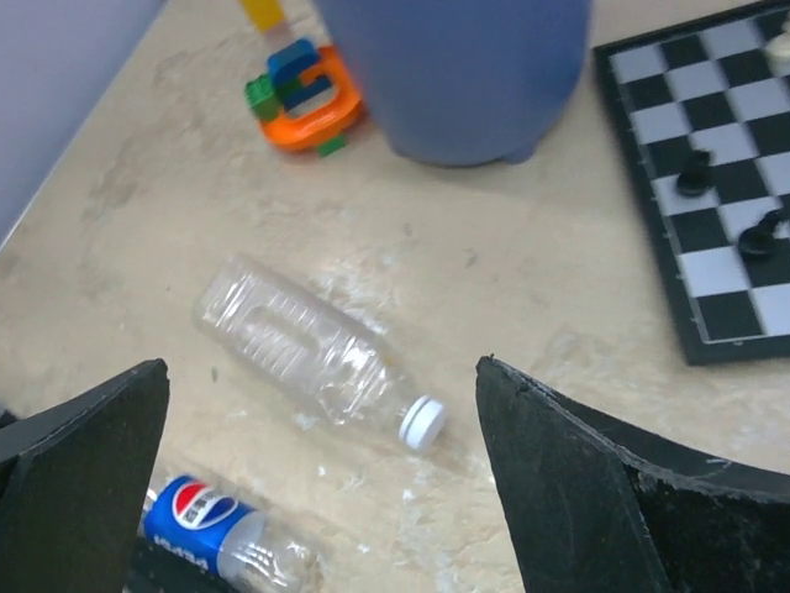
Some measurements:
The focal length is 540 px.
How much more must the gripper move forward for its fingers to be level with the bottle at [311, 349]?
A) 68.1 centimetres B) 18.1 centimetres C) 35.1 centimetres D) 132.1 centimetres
B) 18.1 centimetres

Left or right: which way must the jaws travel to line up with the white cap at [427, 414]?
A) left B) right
B) right

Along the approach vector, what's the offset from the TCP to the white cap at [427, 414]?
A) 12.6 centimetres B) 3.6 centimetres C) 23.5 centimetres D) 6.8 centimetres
A) 12.6 centimetres

